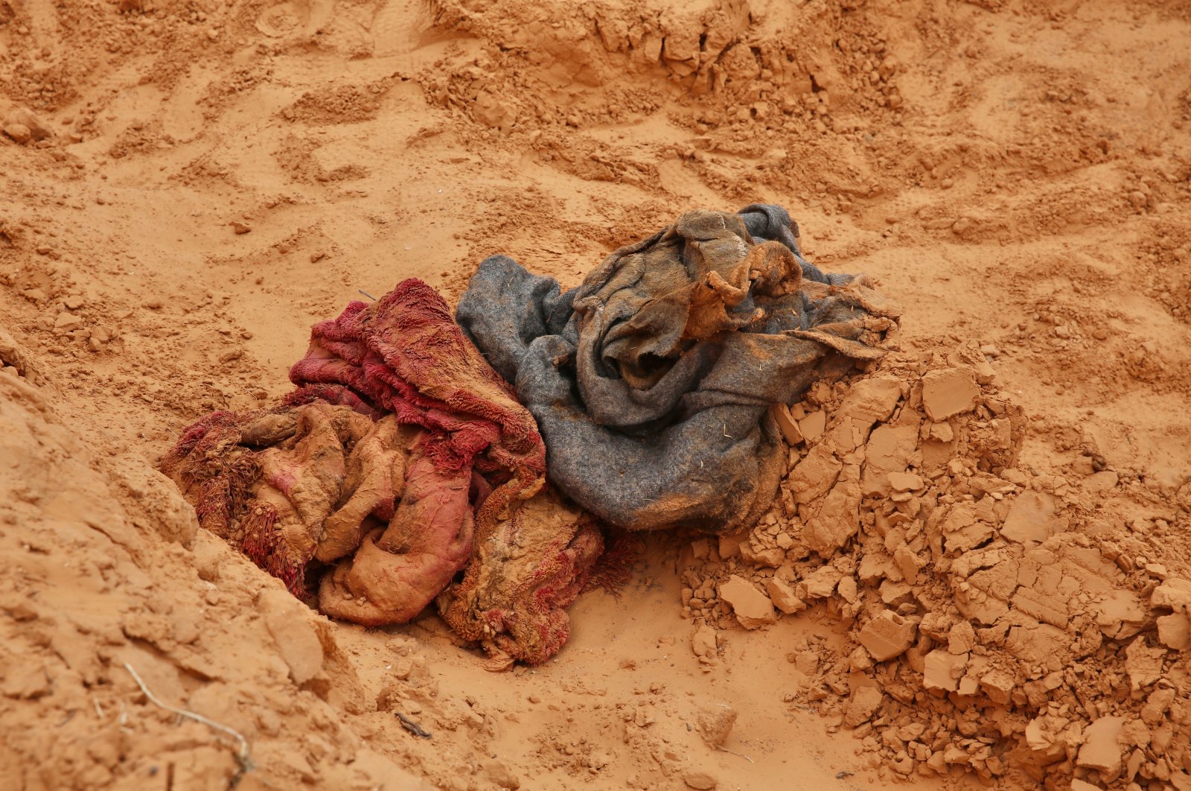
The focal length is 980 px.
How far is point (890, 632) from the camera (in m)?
2.711
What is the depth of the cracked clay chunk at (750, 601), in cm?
293.9
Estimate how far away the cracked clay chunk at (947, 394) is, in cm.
293.6
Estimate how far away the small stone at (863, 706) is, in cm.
270.1
